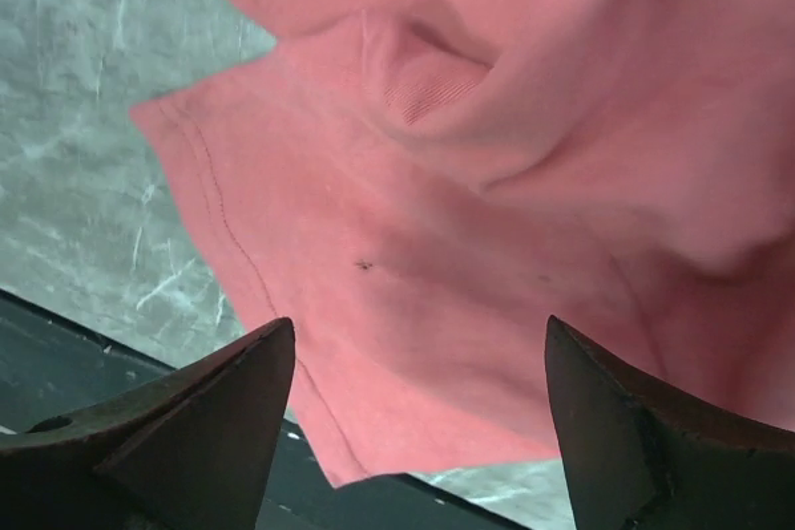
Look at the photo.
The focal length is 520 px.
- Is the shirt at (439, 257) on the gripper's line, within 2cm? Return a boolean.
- True
